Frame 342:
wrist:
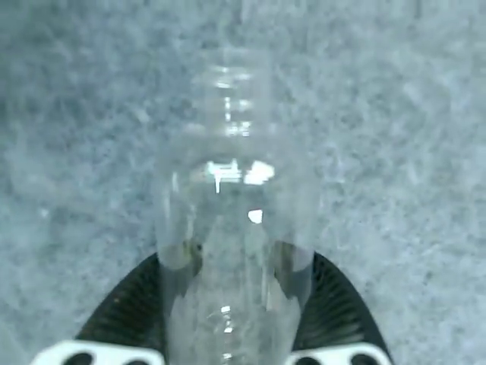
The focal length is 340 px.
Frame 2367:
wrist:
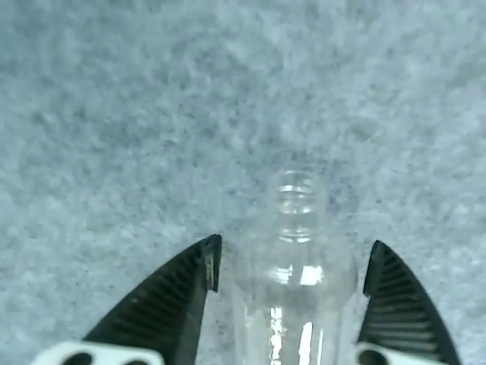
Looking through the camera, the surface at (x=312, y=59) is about 10.4 cm away.
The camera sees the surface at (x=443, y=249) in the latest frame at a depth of 13.1 cm.
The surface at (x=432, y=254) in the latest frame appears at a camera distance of 13.2 cm.
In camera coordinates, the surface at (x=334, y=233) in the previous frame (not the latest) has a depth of 11.7 cm.
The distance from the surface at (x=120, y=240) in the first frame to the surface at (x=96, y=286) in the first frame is 1.9 cm.
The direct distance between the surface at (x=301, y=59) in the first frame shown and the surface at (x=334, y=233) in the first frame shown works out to 5.8 cm.
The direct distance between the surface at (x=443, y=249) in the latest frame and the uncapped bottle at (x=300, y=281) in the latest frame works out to 5.6 cm.
